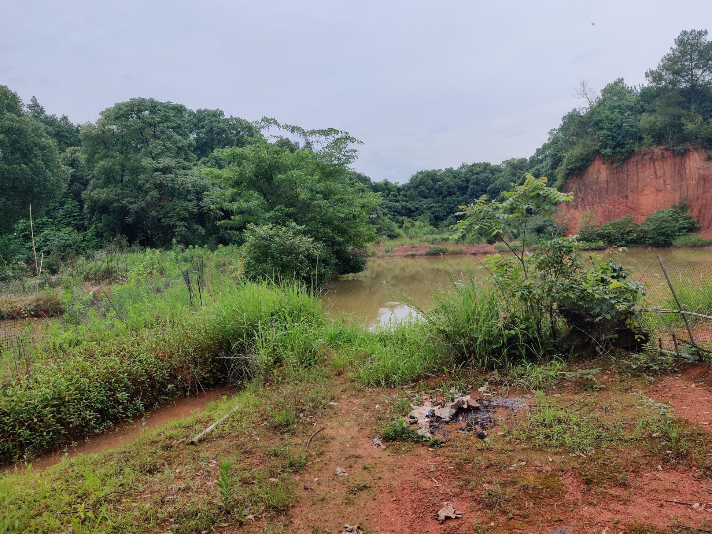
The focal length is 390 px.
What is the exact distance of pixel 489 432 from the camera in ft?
9.35

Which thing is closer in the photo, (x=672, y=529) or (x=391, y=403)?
(x=672, y=529)

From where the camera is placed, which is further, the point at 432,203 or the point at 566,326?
the point at 432,203

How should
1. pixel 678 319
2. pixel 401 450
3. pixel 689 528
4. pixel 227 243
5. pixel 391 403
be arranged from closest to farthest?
pixel 689 528 < pixel 401 450 < pixel 391 403 < pixel 678 319 < pixel 227 243

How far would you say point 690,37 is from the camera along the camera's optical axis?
23.9m

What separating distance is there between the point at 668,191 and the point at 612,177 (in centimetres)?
326

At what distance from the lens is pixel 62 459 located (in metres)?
2.88

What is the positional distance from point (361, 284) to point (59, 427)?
1214 cm

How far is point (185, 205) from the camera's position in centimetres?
1860

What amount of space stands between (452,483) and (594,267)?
2.82 m

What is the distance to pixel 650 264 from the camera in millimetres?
4526

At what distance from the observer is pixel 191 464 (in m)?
2.72

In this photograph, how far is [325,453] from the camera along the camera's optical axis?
2.85 m

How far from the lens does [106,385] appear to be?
370cm

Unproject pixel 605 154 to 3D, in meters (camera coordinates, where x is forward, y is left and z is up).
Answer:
(26.05, -16.55, 7.48)

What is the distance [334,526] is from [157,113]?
22.7m

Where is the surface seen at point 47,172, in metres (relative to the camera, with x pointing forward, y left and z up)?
(15.20, 11.81, 3.62)

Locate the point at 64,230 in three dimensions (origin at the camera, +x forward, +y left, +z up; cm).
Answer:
(1953, 1433, 181)

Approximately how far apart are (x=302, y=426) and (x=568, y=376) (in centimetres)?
239

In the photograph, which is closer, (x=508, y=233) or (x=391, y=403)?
(x=391, y=403)

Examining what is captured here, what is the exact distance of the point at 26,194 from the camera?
15004 millimetres

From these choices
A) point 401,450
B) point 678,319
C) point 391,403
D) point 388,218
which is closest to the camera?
point 401,450

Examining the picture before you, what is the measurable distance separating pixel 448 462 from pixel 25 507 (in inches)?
96.4
